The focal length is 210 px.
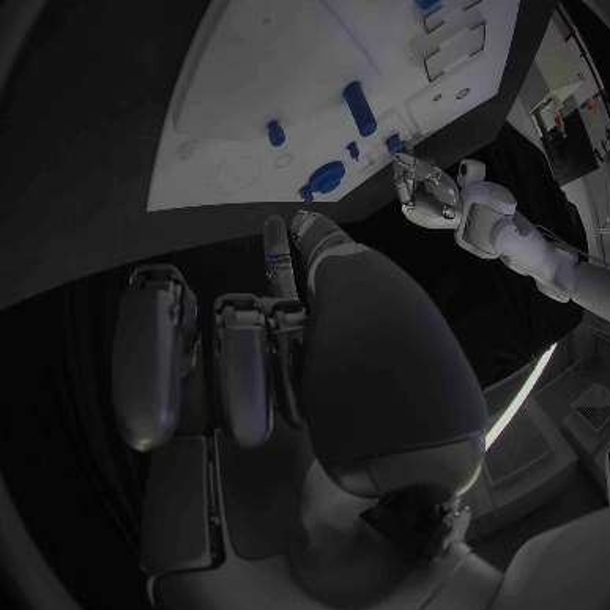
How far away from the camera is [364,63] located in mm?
116

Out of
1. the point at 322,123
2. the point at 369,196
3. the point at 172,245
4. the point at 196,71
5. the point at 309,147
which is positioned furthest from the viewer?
the point at 369,196

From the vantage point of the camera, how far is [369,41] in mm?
106

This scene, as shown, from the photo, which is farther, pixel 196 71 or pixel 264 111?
pixel 264 111

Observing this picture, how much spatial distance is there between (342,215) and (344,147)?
1.201ft

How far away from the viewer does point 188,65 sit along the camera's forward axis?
0.272 ft

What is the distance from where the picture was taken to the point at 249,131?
14.5 cm

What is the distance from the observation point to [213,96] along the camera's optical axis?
100 millimetres

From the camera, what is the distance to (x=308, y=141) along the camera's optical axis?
19.8cm

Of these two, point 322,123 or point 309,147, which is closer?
point 322,123

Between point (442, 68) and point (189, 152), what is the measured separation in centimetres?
24.0

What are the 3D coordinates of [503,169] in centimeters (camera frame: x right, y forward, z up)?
(117.6, 80.6, 61.9)

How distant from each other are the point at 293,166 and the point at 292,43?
0.524 feet

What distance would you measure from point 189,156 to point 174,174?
0.024m

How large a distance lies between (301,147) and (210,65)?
14.1 cm

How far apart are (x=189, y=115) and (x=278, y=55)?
0.063m

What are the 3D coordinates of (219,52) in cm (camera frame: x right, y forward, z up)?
(-4.8, 7.6, 10.5)

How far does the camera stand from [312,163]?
25.6 centimetres

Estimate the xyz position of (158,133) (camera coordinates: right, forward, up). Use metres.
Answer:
(-0.117, 0.121, 0.102)

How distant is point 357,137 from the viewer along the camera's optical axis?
0.231 meters

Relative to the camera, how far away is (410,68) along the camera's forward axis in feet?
0.459

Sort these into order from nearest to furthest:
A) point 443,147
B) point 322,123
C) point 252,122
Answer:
point 252,122 < point 322,123 < point 443,147

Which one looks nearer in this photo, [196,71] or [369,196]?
[196,71]
